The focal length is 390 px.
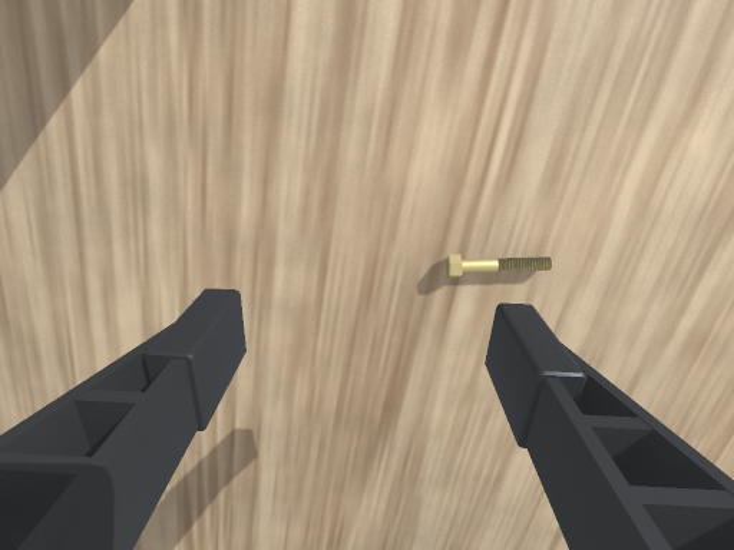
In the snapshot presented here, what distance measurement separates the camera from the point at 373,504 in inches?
8.89

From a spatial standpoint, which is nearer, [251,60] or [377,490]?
[251,60]

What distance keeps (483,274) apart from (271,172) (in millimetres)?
103

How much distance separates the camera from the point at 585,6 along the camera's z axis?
139mm

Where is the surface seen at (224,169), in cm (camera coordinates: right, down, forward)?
(-6.0, -4.4, 16.3)

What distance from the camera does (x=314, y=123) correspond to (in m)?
0.16

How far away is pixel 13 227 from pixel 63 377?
0.261ft

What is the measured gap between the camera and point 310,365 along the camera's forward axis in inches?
7.66

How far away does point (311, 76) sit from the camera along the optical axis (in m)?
0.15

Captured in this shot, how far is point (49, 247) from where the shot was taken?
0.18 metres

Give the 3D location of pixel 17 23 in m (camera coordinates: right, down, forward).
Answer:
(-0.132, -0.095, 0.147)

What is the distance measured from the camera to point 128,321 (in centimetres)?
18.9

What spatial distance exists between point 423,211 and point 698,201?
0.373 feet

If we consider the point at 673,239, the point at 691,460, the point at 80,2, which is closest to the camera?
the point at 691,460

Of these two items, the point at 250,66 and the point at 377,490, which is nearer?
the point at 250,66

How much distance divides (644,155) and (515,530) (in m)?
0.21

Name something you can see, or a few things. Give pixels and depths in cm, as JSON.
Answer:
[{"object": "bolt", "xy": [495, 265], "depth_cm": 16.6}]

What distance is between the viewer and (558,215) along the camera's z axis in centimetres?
16.5
